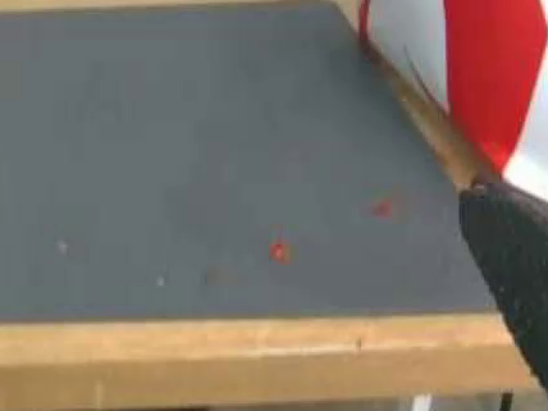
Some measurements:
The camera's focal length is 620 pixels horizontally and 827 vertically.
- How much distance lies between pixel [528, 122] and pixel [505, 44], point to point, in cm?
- That's roughly 3.1 cm.
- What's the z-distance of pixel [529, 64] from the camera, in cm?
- Roughly 32.9 cm from the viewpoint.
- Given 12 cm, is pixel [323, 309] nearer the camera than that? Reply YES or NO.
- NO
